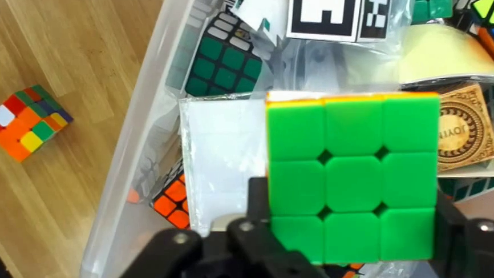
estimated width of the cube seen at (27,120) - 7.3 cm.
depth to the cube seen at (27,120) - 43.5 cm.
